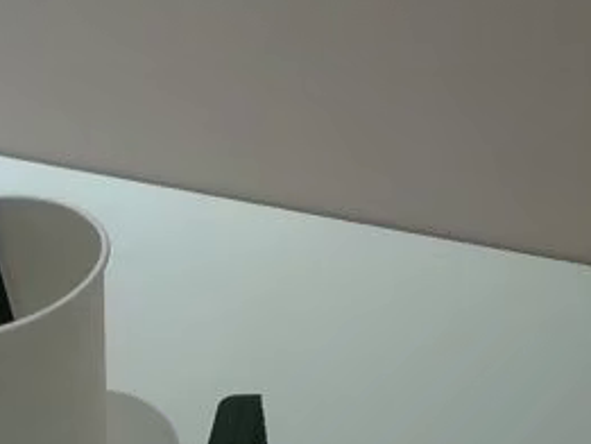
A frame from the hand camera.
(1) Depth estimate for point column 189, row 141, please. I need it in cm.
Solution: About 57.2 cm.
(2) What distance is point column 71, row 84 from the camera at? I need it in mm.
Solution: Looks like 582 mm.
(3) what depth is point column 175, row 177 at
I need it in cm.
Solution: Roughly 59.0 cm.
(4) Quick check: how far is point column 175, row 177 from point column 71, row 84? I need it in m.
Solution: roughly 0.087 m
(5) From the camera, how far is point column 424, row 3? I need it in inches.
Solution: About 18.3 in.
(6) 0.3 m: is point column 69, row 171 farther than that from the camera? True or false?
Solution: true
